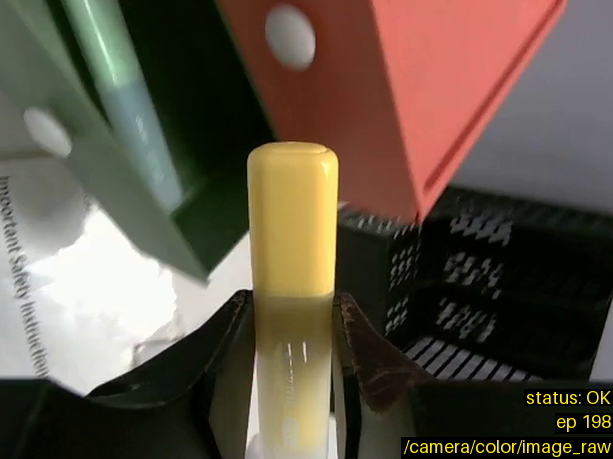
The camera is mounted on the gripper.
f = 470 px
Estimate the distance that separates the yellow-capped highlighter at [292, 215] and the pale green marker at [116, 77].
Somewhere around 0.144 m.
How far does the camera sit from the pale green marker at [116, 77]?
0.219 m, roughly.
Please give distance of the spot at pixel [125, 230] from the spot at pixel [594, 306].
0.586 m
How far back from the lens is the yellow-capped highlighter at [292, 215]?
Maybe 0.122 m.
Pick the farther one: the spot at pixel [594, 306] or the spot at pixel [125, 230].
The spot at pixel [594, 306] is farther.
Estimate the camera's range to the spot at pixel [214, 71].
It's about 0.273 m away.
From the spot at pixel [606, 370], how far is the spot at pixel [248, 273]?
Best guess: 0.575 m.
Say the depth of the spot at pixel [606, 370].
It's about 0.682 m away.
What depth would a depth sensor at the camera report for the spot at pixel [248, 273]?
Estimated at 0.459 m.
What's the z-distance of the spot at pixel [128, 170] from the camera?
About 0.186 m from the camera.
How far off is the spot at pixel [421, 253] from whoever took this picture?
Looks like 0.739 m.
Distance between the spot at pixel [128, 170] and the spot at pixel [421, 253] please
Best guess: 0.610 m.
